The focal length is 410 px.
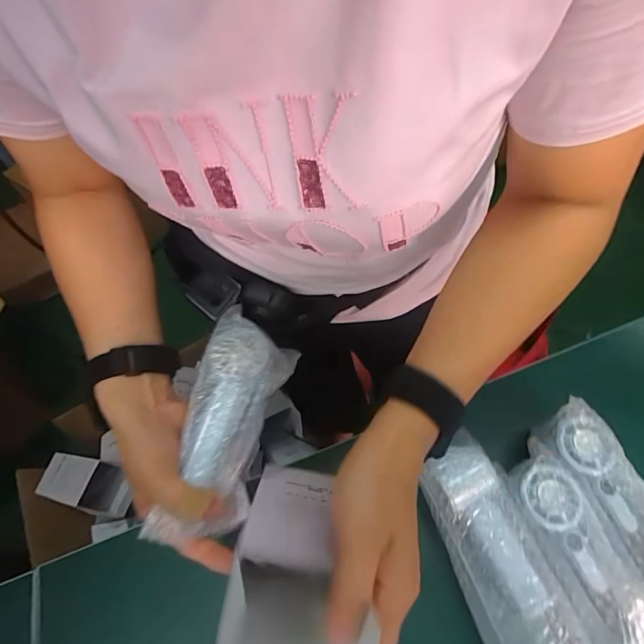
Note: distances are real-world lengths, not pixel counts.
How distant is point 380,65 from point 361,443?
0.206 metres

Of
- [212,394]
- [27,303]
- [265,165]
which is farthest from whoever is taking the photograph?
[27,303]

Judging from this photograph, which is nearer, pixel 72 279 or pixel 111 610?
pixel 72 279

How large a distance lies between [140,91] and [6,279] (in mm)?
1607

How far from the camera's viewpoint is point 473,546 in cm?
38.5

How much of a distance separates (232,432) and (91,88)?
0.238m

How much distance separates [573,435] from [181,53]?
1.524 feet

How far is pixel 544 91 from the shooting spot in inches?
8.25

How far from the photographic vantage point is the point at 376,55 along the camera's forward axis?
0.532 feet

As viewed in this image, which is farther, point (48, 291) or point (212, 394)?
point (48, 291)

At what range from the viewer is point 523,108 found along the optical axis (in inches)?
8.76

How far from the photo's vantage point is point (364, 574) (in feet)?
0.703

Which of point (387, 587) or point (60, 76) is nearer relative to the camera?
point (60, 76)

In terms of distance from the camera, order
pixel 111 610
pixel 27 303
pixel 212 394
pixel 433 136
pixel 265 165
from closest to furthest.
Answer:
pixel 433 136
pixel 265 165
pixel 212 394
pixel 111 610
pixel 27 303

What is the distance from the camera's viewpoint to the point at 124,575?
1.512 ft

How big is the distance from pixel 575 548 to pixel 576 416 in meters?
0.122

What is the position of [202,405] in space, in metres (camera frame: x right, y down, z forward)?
(-0.098, 0.068, 0.334)

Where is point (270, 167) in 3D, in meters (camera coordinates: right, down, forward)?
(-0.027, -0.079, 0.210)

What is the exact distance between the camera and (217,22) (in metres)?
0.168

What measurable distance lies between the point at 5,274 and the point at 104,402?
4.811ft

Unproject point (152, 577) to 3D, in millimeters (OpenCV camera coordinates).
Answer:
(-197, 297, 474)

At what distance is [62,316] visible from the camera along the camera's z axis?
167.4cm

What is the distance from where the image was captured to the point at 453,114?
18.1cm
